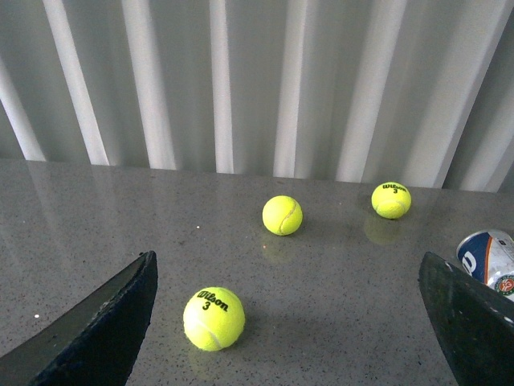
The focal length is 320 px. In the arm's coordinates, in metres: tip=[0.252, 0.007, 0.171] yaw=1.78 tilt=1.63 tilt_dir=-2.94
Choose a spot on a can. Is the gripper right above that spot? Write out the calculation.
Can: at (486, 252)
Where the gripper would land: below the image
Error right in the image: about 0.295 m
Error up in the image: about 0.252 m
Image right, in the arm's axes = (cos(yaw), sin(yaw)) = (cos(1.78), sin(1.78)) = (-0.208, 0.978)
Image up, in the arm's axes = (-sin(yaw), cos(yaw)) = (-0.978, -0.208)
Move = error right * image right + error up * image up = 0.295 * (-0.208, 0.978) + 0.252 * (-0.978, -0.208) = (-0.308, 0.236) m
New position = tip + move = (0.252, 0.007) + (-0.308, 0.236) = (-0.056, 0.243) m
Length of the move = sqrt((-0.308)^2 + 0.236^2) = 0.388 m
Lined up (within 0.02 m)? 0.388 >= 0.02, so no
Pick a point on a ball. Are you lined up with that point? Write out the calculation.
Ball: at (213, 313)
Where the gripper would land: below the image
Error right in the image: about -0.049 m
Error up in the image: about 0.166 m
Image right, in the arm's axes = (cos(yaw), sin(yaw)) = (cos(1.78), sin(1.78)) = (-0.208, 0.978)
Image up, in the arm's axes = (-sin(yaw), cos(yaw)) = (-0.978, -0.208)
Move = error right * image right + error up * image up = -0.049 * (-0.208, 0.978) + 0.166 * (-0.978, -0.208) = (-0.152, -0.082) m
New position = tip + move = (0.252, 0.007) + (-0.152, -0.082) = (0.100, -0.075) m
Length of the move = sqrt((-0.152)^2 + (-0.082)^2) = 0.173 m
Lined up (within 0.02 m)? 0.173 >= 0.02, so no
